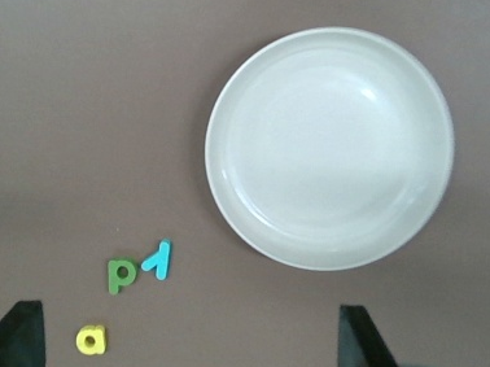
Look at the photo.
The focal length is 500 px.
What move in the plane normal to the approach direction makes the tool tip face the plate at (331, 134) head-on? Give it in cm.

The move is 9.9 cm right and 2.9 cm up.

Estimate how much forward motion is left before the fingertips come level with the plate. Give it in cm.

That'd be 26.3 cm.

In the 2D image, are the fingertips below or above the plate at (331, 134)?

The fingertips appear below the plate at (331, 134) in the 2D image.

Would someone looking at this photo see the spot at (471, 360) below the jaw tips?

Yes.

